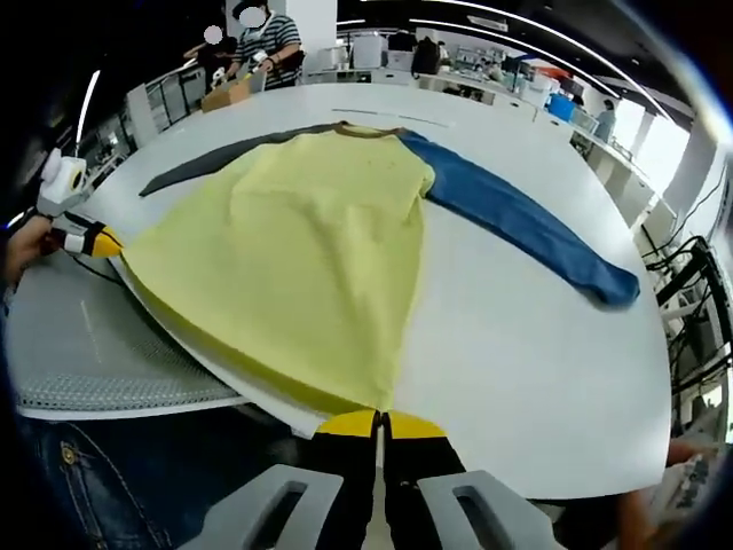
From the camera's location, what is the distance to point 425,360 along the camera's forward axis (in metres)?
0.146

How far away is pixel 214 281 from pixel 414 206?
0.653 ft

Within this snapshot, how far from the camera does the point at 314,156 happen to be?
29.2 centimetres

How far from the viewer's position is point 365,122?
0.401 meters

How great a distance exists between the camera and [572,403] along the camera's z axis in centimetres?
12.2

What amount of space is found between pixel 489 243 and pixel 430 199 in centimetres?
8.3

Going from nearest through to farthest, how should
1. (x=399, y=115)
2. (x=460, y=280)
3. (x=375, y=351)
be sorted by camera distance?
(x=375, y=351)
(x=460, y=280)
(x=399, y=115)

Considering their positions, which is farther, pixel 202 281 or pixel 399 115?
pixel 399 115

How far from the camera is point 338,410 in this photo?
12.9cm

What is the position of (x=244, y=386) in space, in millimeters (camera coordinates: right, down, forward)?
(-87, 60, 136)

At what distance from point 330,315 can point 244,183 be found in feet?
0.749

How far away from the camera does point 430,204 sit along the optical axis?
23.9cm

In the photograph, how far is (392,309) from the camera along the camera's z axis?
16.3 cm

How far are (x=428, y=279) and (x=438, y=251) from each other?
0.033m

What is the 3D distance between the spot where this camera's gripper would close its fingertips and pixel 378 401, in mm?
11

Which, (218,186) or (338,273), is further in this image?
(218,186)

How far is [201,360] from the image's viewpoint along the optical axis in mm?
143

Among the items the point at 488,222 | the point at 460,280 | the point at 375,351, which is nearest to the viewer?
the point at 375,351

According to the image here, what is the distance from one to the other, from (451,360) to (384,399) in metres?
0.049

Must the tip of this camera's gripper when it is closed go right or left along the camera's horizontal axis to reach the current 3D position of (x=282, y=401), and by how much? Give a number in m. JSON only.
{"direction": "left", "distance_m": 0.070}

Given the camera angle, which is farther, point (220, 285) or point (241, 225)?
point (241, 225)

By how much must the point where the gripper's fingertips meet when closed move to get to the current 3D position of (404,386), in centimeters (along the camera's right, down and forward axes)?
(0.6, -0.2, 1.0)

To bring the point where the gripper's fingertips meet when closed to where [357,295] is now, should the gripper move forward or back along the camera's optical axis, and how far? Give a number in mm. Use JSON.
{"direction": "forward", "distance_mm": 38}

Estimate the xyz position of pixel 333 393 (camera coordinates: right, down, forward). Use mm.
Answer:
(-25, 56, 132)

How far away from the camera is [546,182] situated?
0.305m

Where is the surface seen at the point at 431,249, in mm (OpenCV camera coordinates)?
(46, -41, 200)

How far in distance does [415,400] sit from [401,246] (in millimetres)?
122
